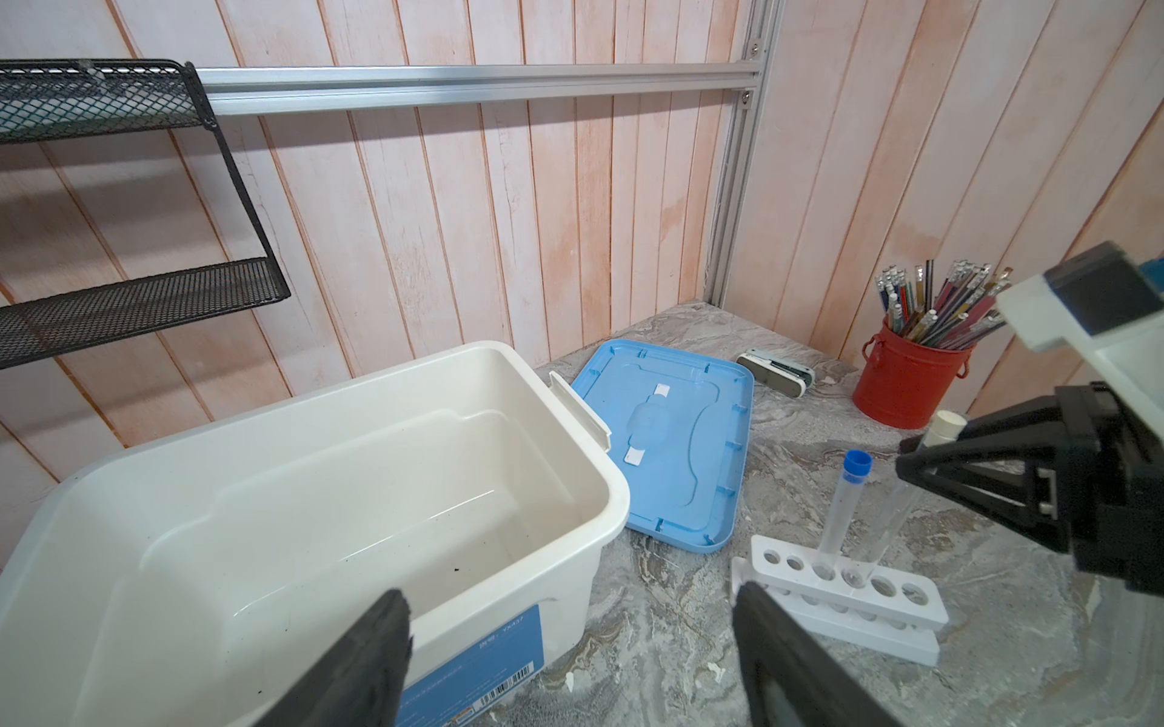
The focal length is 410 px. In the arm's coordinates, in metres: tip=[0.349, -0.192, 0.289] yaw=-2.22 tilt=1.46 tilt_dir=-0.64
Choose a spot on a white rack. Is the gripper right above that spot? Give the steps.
White rack: at (838, 598)
Going straight down, the gripper lands: below the picture
Error right in the picture ≈ 0.208 m
Error up in the picture ≈ 0.131 m
Picture right, in the arm's axes = (cos(yaw), sin(yaw)) = (cos(-2.22), sin(-2.22)) = (-0.605, -0.797)
Picture up, in the arm's axes = (-sin(yaw), cos(yaw)) = (0.797, -0.605)
Move = error right × picture right + error up × picture up = 0.208 × (-0.605, -0.797) + 0.131 × (0.797, -0.605) = (-0.021, -0.245) m
Goal = tip + move = (0.349, -0.192) + (-0.021, -0.245) = (0.328, -0.437) m
Distance to move = √((-0.021)² + (-0.245)²) = 0.246 m
Lined up (within 0.02 m)? 0.246 ≥ 0.02, so no
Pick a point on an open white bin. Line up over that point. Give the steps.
Open white bin: at (586, 440)
Going straight down, the gripper lands: below the picture
Error right in the picture ≈ 0.009 m
Error up in the picture ≈ 0.168 m
Picture right, in the arm's axes = (cos(yaw), sin(yaw)) = (cos(-2.22), sin(-2.22)) = (-0.605, -0.797)
Picture up, in the arm's axes = (-sin(yaw), cos(yaw)) = (0.797, -0.605)
Move = error right × picture right + error up × picture up = 0.009 × (-0.605, -0.797) + 0.168 × (0.797, -0.605) = (0.128, -0.109) m
Goal = tip + move = (0.349, -0.192) + (0.128, -0.109) = (0.477, -0.301) m
Distance to move = √(0.128² + (-0.109)²) = 0.168 m
Already lined up (within 0.02 m)? 0.168 ≥ 0.02, so no
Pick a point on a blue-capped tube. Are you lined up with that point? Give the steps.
Blue-capped tube: at (856, 464)
Going straight down, the gripper lands: below the picture
Error right in the picture ≈ 0.195 m
Error up in the picture ≈ 0.152 m
Picture right, in the arm's axes = (cos(yaw), sin(yaw)) = (cos(-2.22), sin(-2.22)) = (-0.605, -0.797)
Picture up, in the arm's axes = (-sin(yaw), cos(yaw)) = (0.797, -0.605)
Move = error right × picture right + error up × picture up = 0.195 × (-0.605, -0.797) + 0.152 × (0.797, -0.605) = (0.003, -0.247) m
Goal = tip + move = (0.349, -0.192) + (0.003, -0.247) = (0.352, -0.439) m
Distance to move = √(0.003² + (-0.247)²) = 0.247 m
Lined up (within 0.02 m)? 0.247 ≥ 0.02, so no
